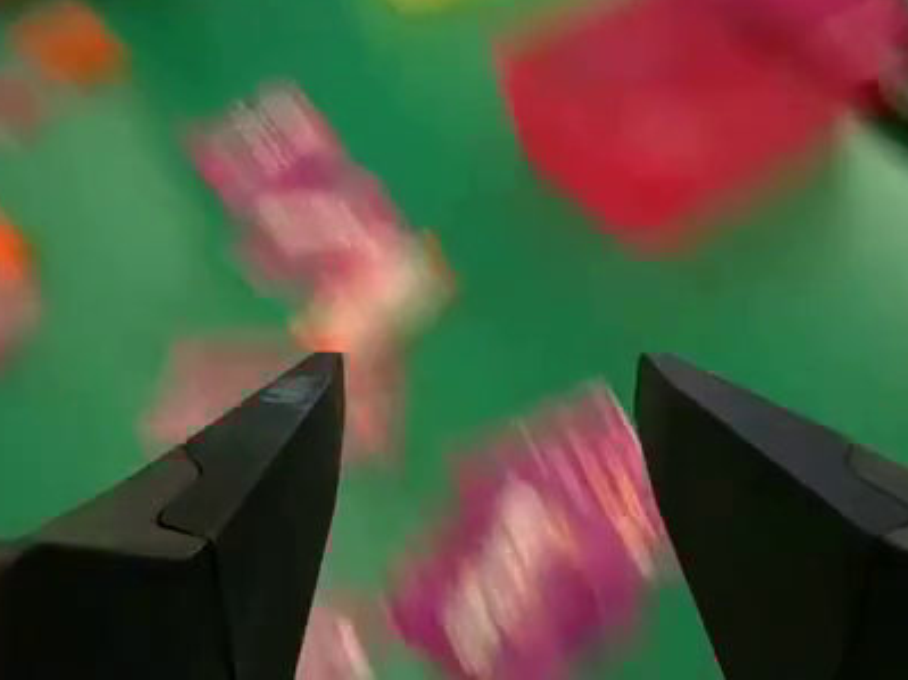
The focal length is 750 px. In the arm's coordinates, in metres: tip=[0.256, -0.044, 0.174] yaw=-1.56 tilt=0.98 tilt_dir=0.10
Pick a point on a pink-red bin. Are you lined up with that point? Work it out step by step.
Pink-red bin: pixel (713, 78)
Going straight down, the gripper lands at: (541, 621)
Error right in the picture ≈ 0.100 m
Error up in the picture ≈ 0.234 m
Picture right, in the arm's axes = (cos(yaw), sin(yaw)) = (cos(-1.56), sin(-1.56)) = (0.011, -1.000)
Picture up, in the arm's axes = (-sin(yaw), cos(yaw)) = (1.000, 0.011)
Move = error right × picture right + error up × picture up = 0.100 × (0.011, -1.000) + 0.234 × (1.000, 0.011) = (0.235, -0.097) m
New position = tip + move = (0.256, -0.044) + (0.235, -0.097) = (0.491, -0.141) m
Distance to move = √(0.235² + (-0.097)²) = 0.254 m
Lined up (within 0.02 m)? 0.254 ≥ 0.02, so no
